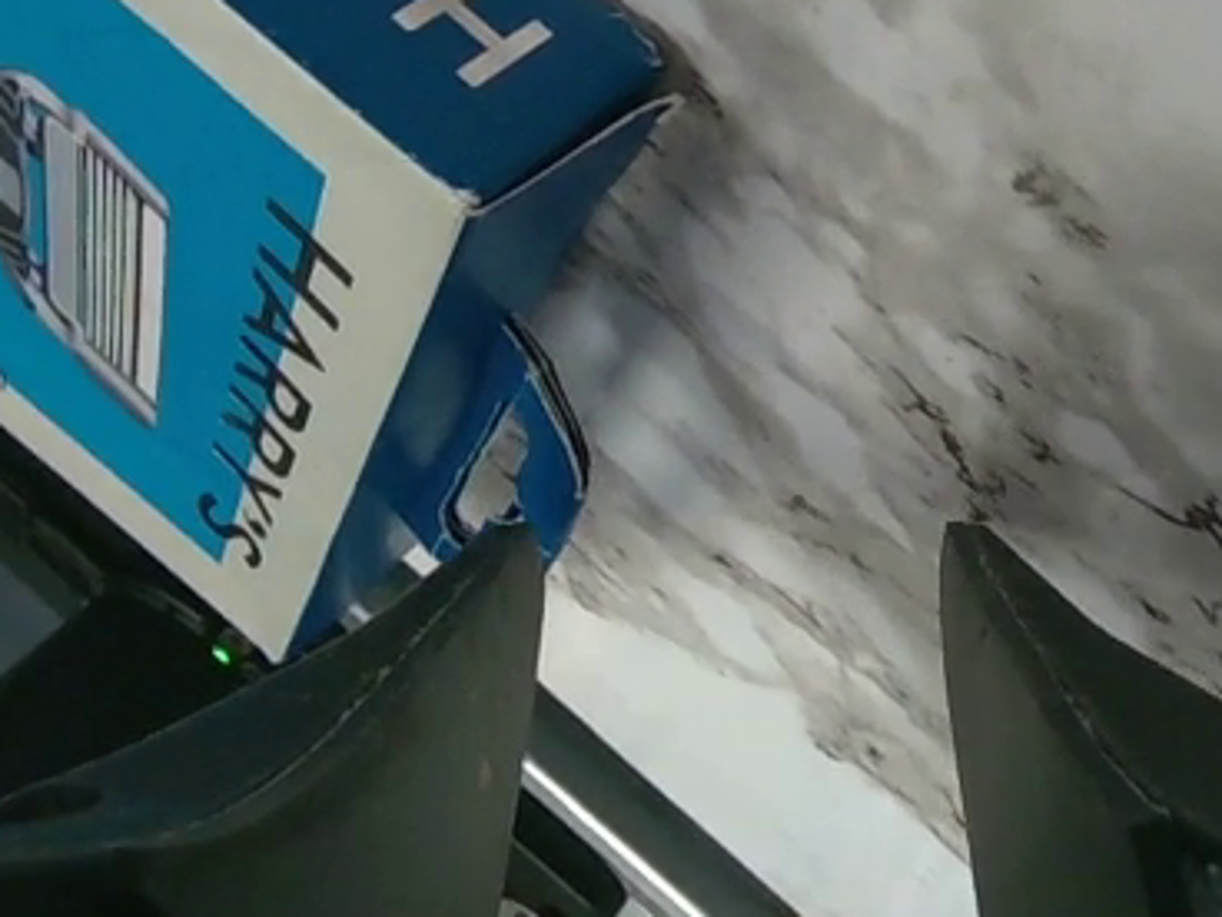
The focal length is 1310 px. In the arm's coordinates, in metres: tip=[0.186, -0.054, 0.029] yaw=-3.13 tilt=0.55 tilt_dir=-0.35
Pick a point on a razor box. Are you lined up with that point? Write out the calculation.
Razor box: at (141, 74)
Going straight down, the gripper lands at: (831, 435)
Offset right in the image ≈ -0.062 m
Offset up in the image ≈ 0.050 m
Image right, in the arm's axes = (cos(yaw), sin(yaw)) = (cos(-3.13), sin(-3.13)) = (-1.000, -0.012)
Image up, in the arm's axes = (-sin(yaw), cos(yaw)) = (0.012, -1.000)
Move = offset right · image right + offset up · image up = -0.062 · (-1.000, -0.012) + 0.050 · (0.012, -1.000) = (0.063, -0.049) m
Goal = tip + move = (0.186, -0.054) + (0.063, -0.049) = (0.249, -0.103) m
Distance to move = √(0.063² + (-0.049)²) = 0.080 m
Lined up (within 0.02 m)? 0.080 ≥ 0.02, so no
